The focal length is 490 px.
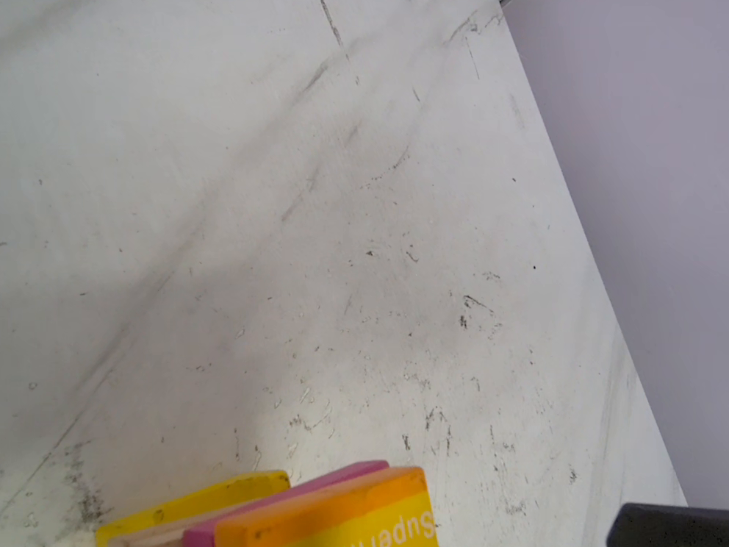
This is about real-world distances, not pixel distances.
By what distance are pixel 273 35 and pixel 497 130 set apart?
0.23m

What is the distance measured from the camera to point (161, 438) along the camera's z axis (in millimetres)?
170

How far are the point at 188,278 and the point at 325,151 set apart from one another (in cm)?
11.5

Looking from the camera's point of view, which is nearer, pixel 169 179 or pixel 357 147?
pixel 169 179

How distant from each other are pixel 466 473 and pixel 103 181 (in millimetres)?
231

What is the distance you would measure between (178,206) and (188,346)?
0.06 meters

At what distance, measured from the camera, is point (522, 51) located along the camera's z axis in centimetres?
58.9

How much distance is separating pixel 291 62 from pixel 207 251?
0.13 metres

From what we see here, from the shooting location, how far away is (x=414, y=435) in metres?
0.26

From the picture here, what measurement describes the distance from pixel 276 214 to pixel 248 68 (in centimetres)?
7.4

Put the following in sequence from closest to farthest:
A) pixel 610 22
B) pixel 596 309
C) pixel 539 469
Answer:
1. pixel 539 469
2. pixel 596 309
3. pixel 610 22

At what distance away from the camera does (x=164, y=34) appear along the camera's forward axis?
22.6 cm

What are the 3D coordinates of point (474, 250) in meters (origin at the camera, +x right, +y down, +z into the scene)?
(0.075, -0.014, 0.360)

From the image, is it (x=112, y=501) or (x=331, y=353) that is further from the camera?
(x=331, y=353)

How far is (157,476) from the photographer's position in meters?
0.17

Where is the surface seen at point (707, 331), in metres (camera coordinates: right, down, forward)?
(0.339, 0.056, 0.520)

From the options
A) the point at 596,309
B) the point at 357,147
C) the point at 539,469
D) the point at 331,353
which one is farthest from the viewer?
the point at 596,309

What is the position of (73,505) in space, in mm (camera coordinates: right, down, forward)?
(-92, 68, 145)

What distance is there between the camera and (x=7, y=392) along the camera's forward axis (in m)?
0.14

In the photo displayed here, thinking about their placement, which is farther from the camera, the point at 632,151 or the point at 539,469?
the point at 632,151

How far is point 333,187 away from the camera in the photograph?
0.902 ft

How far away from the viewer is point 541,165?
490 millimetres

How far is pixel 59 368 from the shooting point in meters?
0.15
